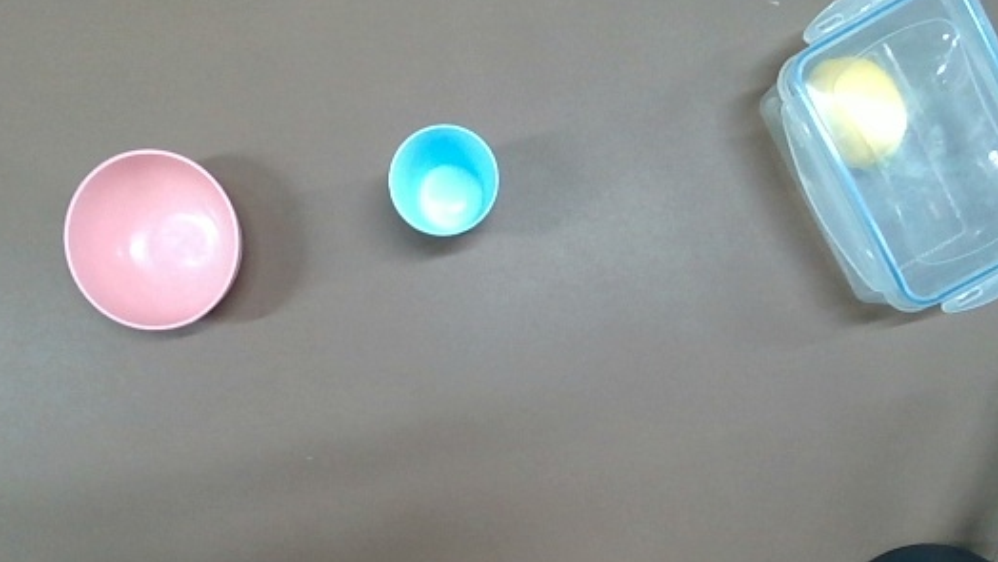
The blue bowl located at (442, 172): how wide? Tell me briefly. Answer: 8.1 cm wide.
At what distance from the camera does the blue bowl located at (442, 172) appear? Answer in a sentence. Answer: The depth is 57.5 cm.
